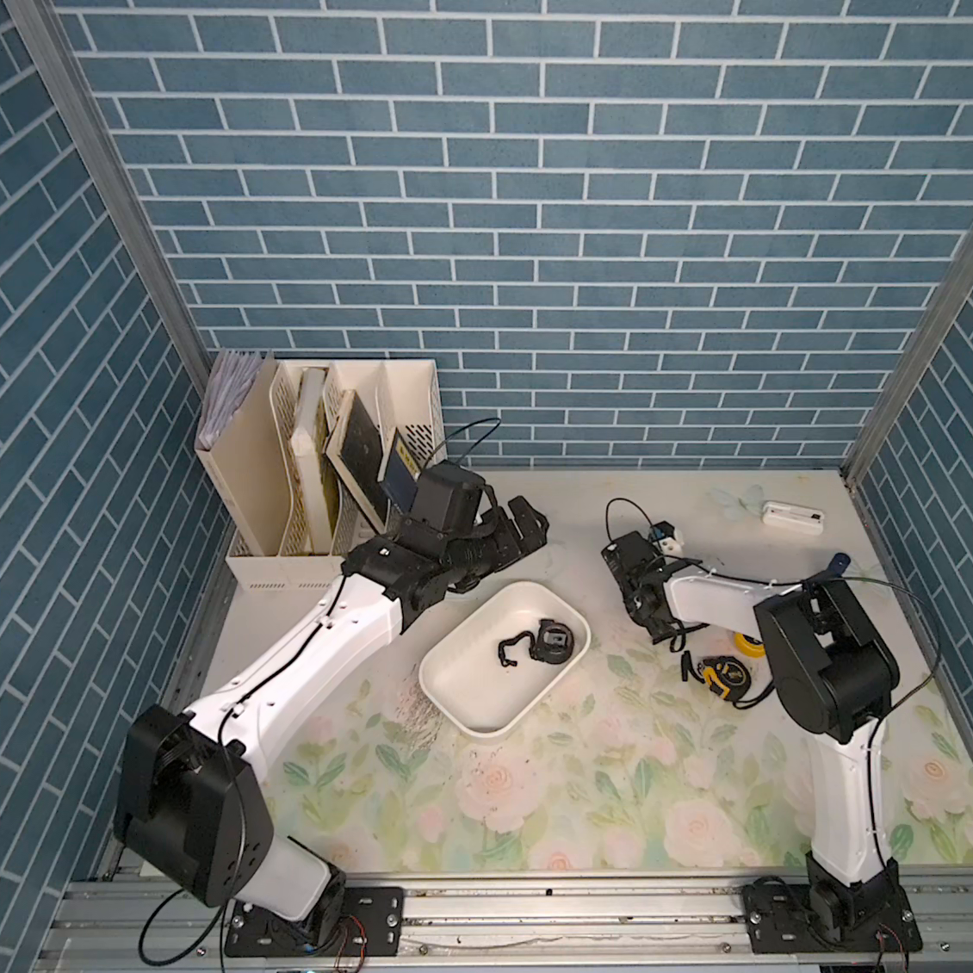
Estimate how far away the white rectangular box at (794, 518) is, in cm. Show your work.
Edge pixels: (760, 513), (827, 523)
Actual span ≈ 12.1 cm
Apparent span = √((827 − 760)² + (523 − 513)²) = 68 px
Focal length ≈ 630 px
Distance from the camera = focal length × actual span / apparent span = 630 × 12.1 / 68 = 112.1 cm
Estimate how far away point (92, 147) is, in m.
0.800
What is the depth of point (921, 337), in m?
1.028
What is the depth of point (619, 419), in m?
1.185
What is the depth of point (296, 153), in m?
0.832
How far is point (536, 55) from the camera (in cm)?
74.6
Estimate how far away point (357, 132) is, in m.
0.813
